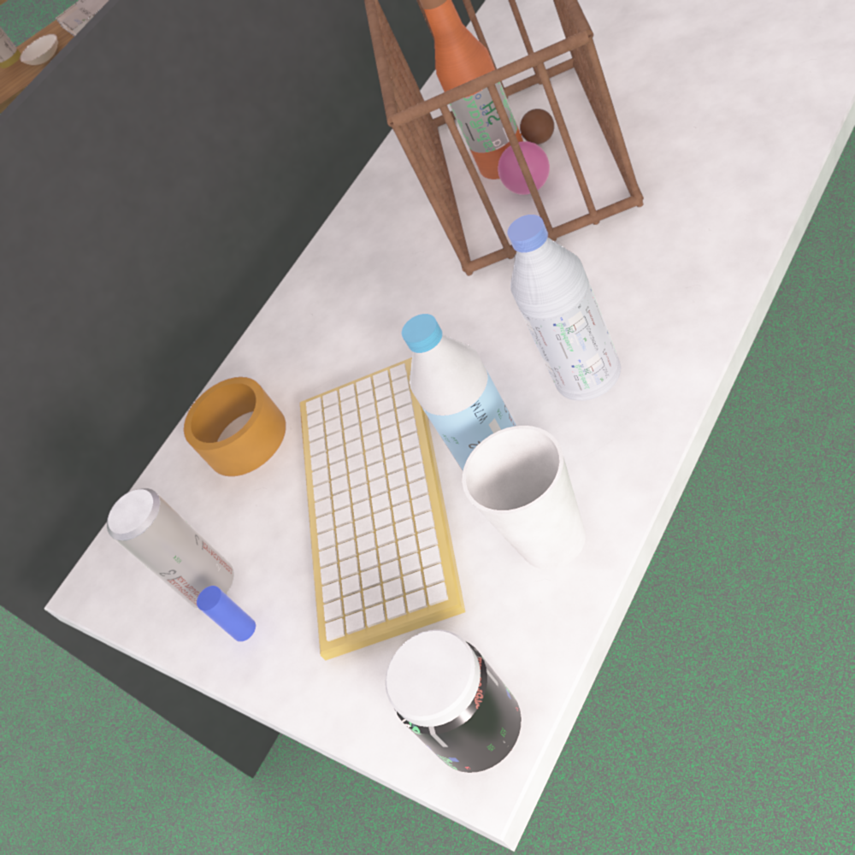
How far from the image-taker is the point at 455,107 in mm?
1135

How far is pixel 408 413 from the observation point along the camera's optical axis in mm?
1006

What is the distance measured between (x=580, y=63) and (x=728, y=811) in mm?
924

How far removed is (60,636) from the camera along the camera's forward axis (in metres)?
1.258

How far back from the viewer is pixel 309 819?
1.521 meters

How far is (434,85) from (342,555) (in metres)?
0.722

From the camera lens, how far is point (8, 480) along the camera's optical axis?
1.161 meters

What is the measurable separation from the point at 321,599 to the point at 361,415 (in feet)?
0.659

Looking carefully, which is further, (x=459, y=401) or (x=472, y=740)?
(x=459, y=401)

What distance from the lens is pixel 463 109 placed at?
3.709ft

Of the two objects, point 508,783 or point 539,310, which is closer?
point 508,783

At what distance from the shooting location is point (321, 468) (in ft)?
3.316

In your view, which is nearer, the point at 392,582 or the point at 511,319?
the point at 392,582

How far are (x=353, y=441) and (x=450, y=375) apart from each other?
20.7cm

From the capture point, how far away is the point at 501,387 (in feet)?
3.290

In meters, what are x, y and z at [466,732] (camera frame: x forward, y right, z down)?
(0.724, 0.027, 0.212)

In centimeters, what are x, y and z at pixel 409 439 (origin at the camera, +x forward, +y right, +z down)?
(98.6, -1.7, 1.1)

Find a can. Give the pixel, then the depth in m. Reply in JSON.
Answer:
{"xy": [168, 545], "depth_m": 0.905}
